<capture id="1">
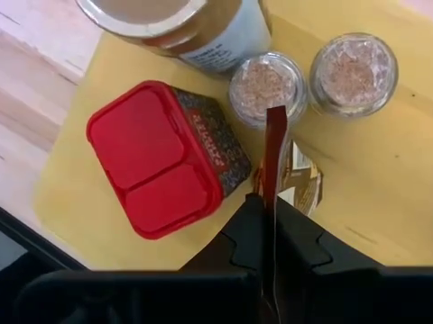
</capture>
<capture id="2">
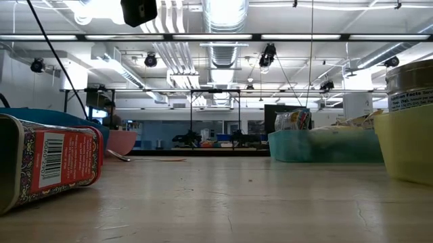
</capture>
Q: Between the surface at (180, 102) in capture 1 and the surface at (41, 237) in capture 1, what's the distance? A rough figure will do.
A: 8 inches
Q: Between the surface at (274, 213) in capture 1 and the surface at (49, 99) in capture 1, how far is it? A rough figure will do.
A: 9 inches
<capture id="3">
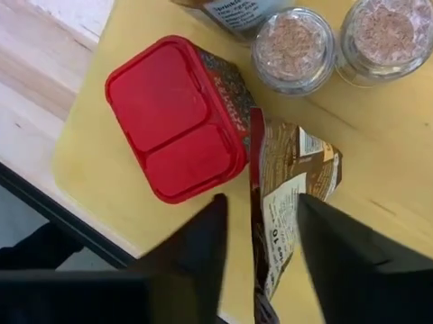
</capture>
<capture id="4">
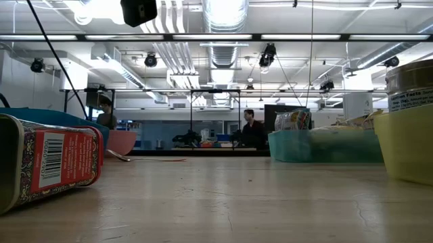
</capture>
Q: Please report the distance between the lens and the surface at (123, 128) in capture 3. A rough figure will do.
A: 5 inches
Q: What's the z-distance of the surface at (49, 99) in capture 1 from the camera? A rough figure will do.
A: 10 inches
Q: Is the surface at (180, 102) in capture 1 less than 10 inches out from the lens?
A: yes
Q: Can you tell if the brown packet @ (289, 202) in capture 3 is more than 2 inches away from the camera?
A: yes
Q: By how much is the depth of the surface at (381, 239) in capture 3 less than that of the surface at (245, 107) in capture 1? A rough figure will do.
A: 3 inches
